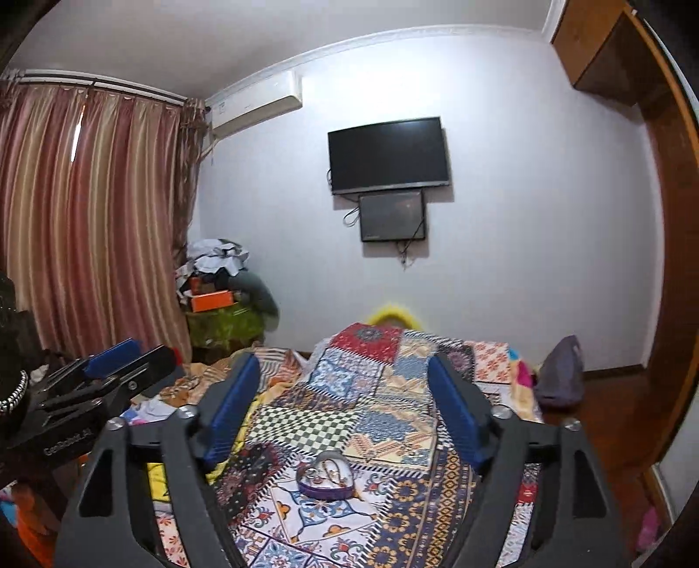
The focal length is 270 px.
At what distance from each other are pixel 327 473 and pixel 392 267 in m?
1.378

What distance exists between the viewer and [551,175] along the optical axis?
3.755 feet

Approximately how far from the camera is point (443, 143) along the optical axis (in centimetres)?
131.7

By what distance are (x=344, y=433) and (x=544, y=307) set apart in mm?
1503

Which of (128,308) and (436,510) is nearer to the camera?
(436,510)

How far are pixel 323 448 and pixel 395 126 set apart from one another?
163.3cm

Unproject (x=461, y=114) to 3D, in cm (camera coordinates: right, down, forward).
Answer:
(73.9, -107.3, 128.1)

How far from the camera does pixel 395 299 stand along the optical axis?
65.96 inches

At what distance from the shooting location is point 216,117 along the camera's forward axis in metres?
1.829

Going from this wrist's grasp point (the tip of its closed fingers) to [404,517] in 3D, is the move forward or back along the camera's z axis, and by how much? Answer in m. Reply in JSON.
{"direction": "forward", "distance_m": 0.169}

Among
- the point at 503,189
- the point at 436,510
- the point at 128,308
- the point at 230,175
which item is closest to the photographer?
the point at 436,510

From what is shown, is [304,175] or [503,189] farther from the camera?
[304,175]

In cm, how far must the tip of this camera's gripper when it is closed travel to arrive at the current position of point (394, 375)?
76.7

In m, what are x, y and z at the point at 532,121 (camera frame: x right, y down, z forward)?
(1.188, -1.037, 1.108)

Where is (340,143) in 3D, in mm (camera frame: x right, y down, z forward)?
(-1, -924, 1535)

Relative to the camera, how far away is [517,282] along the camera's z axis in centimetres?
136.2

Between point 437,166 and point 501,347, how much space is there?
1.053 metres

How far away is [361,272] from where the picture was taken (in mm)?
1724

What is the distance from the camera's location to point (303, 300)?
6.293ft

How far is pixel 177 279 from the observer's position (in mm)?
1846

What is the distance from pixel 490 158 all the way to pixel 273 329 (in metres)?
1.954

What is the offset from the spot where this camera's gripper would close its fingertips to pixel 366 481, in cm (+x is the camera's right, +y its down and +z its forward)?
(4.4, 30.3, 25.8)

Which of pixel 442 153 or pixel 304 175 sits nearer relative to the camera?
pixel 442 153

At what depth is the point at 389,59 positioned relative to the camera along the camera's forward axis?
1340 millimetres

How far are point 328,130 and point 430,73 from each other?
2.693ft

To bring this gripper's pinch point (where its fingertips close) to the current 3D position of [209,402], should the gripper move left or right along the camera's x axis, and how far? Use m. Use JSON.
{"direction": "left", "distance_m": 0.052}

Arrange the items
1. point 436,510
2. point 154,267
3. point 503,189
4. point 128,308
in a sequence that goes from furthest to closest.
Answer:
point 154,267
point 128,308
point 503,189
point 436,510
